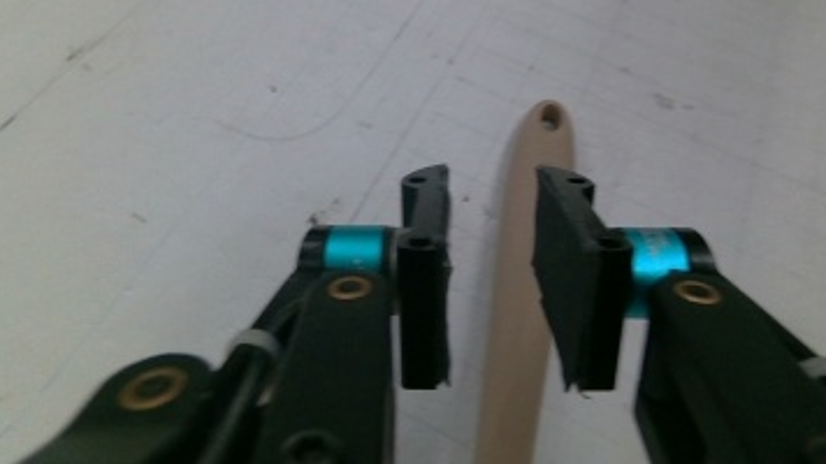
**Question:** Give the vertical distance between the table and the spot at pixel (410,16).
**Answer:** It's 0.0 cm up.

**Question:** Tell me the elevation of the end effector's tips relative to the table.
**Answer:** The drop is 5.6 cm.

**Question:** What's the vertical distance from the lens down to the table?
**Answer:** It's 15.9 cm up.

